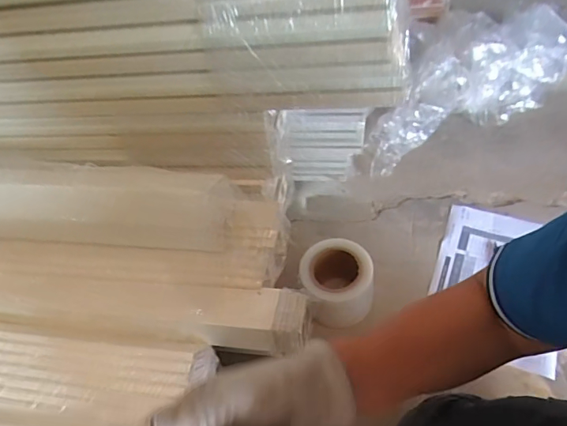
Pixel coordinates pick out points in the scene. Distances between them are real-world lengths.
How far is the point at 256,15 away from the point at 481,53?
25.02 inches

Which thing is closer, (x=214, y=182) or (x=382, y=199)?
(x=214, y=182)

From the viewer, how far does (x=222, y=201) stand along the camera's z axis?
554mm

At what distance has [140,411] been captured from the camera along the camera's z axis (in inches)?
20.02

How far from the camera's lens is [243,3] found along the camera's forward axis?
487 millimetres

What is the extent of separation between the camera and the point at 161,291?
585 mm

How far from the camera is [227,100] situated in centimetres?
57.0

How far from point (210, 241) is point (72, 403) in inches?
9.52

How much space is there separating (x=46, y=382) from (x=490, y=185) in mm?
812

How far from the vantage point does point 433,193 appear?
914 mm

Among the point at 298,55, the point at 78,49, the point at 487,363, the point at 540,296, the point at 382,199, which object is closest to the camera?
the point at 540,296

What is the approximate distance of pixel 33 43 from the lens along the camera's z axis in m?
0.576

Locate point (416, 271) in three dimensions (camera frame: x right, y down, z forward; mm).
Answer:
(243, 107, 841)

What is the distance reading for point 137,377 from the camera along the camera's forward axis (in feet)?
1.745

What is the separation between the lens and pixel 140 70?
567mm

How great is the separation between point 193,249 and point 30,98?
1.051 ft

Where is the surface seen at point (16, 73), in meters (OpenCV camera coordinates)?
(-0.356, -0.187, 0.613)

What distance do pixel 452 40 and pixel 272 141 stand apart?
1.864 feet

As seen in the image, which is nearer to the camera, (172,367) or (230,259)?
(172,367)

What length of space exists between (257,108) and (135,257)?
0.814 feet

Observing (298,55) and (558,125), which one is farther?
(558,125)

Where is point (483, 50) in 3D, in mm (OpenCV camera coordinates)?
(408, -331, 936)

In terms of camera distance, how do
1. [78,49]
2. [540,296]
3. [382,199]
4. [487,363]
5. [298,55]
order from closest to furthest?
[540,296] < [487,363] < [298,55] < [78,49] < [382,199]
